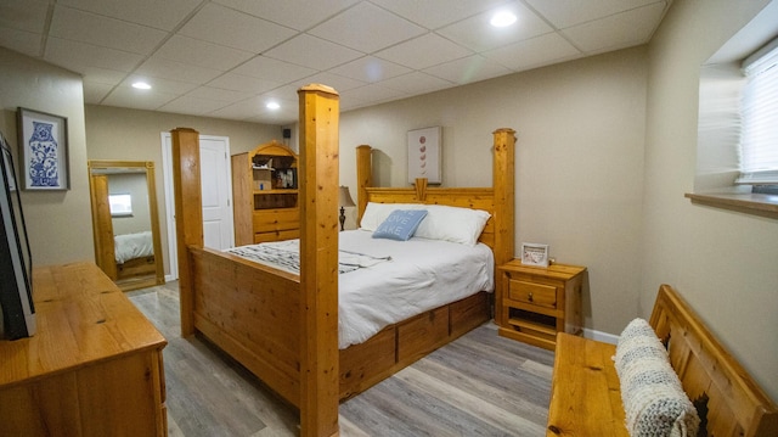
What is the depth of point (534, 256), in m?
3.168
